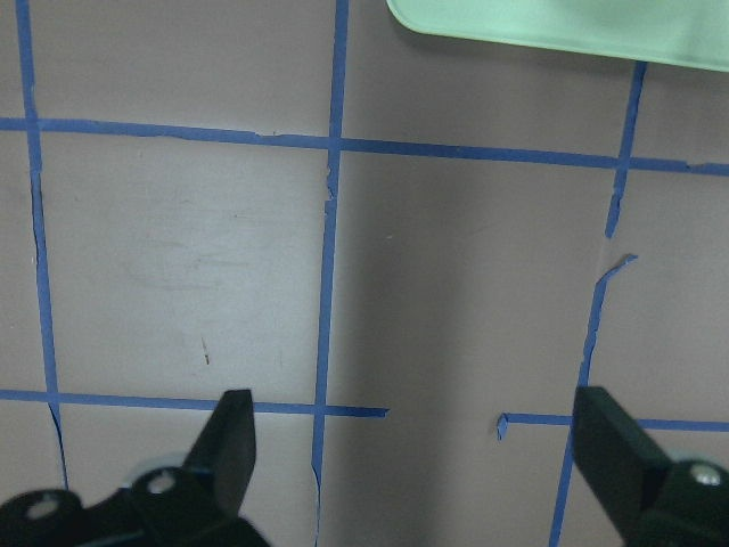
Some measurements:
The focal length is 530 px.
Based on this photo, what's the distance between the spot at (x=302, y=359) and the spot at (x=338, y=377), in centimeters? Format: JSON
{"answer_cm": 3.6}
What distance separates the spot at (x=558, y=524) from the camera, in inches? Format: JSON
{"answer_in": 20.4}
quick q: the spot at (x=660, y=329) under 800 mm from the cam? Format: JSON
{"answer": true}
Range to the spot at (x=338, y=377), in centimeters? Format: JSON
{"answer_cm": 47.2}
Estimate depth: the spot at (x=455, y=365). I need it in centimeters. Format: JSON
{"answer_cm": 47.3}
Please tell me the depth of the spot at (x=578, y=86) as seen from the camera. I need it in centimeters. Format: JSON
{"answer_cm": 41.7}
